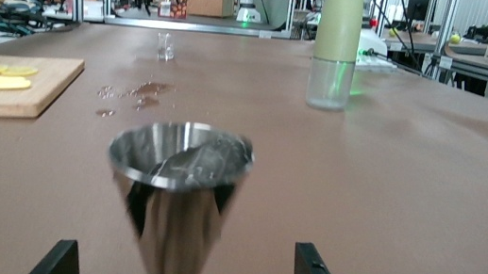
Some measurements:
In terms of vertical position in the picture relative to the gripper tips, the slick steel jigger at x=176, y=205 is further up.
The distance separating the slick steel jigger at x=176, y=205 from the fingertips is 5.6 cm.
